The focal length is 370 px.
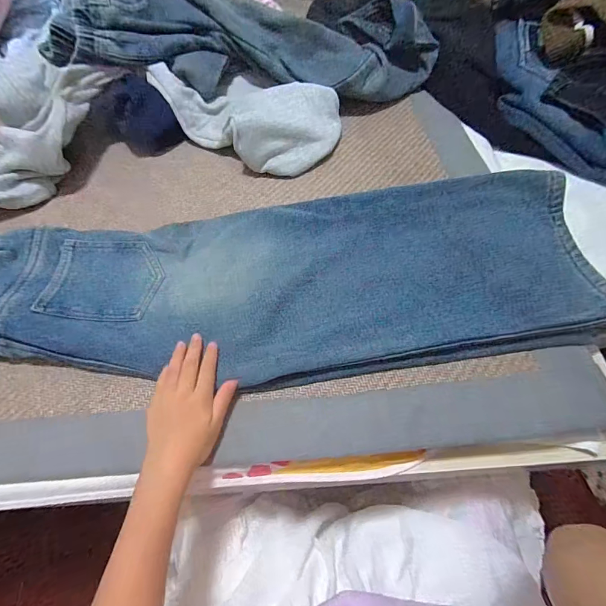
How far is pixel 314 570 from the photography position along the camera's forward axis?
430mm

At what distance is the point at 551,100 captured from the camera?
538 mm

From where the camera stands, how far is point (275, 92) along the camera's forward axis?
601mm

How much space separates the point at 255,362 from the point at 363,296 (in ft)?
0.484

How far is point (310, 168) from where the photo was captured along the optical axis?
1.872 ft

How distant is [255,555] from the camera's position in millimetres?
425

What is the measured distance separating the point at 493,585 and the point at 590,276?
35.2 cm

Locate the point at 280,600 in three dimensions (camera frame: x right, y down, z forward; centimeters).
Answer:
(-2.5, 30.5, 39.1)

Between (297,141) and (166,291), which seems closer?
(166,291)

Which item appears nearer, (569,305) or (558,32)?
(569,305)

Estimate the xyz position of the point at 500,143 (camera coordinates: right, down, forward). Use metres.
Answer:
(0.306, -0.251, 0.589)

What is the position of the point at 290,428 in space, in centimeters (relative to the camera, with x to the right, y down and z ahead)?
(-1.5, 13.2, 39.8)

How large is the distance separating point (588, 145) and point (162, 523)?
2.243 ft

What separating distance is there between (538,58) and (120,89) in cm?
66.4

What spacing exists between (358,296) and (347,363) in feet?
0.280

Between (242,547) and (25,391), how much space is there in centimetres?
30.4

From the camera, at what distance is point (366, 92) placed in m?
0.603

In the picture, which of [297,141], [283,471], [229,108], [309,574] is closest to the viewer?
[283,471]

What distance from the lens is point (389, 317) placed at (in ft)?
1.375

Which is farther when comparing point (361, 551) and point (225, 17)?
point (225, 17)

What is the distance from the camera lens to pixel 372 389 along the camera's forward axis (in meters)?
0.393

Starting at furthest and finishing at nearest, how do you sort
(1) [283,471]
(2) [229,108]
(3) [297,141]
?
1. (2) [229,108]
2. (3) [297,141]
3. (1) [283,471]

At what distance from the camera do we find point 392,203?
49.2 centimetres
